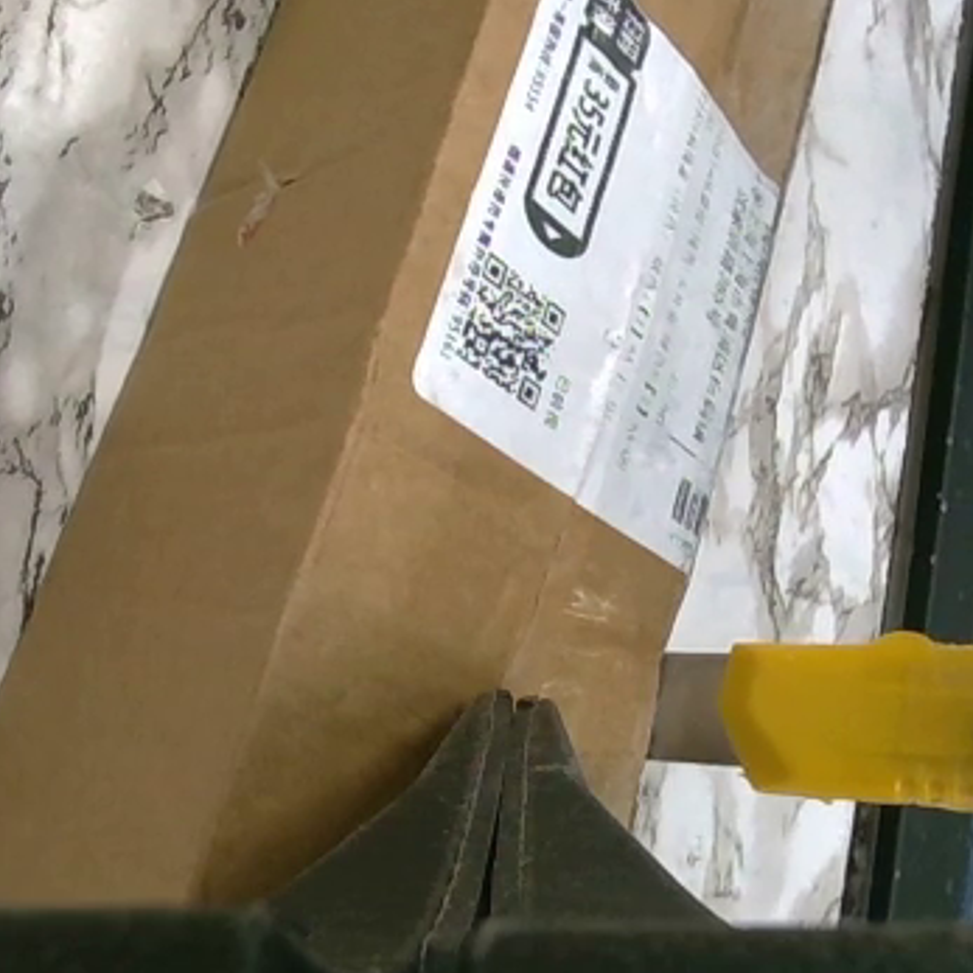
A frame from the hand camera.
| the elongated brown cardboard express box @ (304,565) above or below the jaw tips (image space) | above |
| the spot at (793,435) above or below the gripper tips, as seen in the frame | above |
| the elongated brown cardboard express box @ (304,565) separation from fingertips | 3.8cm |
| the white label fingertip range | 6.2cm |
